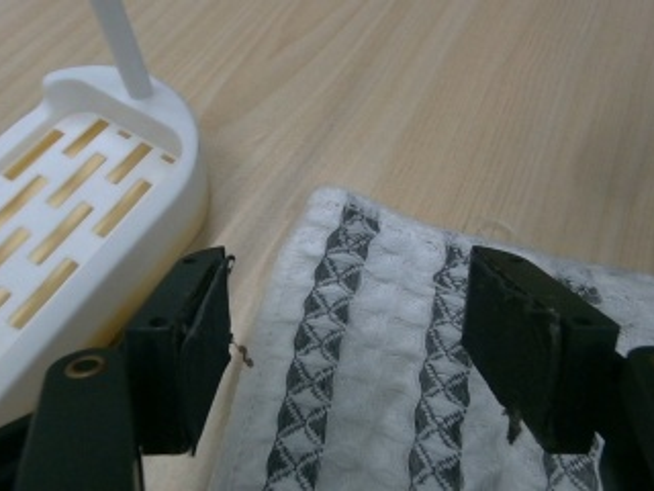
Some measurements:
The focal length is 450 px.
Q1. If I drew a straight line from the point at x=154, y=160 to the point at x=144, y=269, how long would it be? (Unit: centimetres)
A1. My estimate is 3.8 centimetres.

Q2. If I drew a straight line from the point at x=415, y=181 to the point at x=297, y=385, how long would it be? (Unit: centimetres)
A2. My estimate is 8.1 centimetres.

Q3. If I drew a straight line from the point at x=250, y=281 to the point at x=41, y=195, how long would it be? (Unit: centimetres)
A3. My estimate is 6.6 centimetres.

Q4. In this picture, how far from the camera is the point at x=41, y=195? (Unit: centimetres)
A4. Somewhere near 12.7 centimetres.

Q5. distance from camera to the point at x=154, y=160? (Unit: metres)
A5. Roughly 0.136 metres from the viewpoint.

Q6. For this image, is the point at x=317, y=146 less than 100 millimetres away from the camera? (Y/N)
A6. N

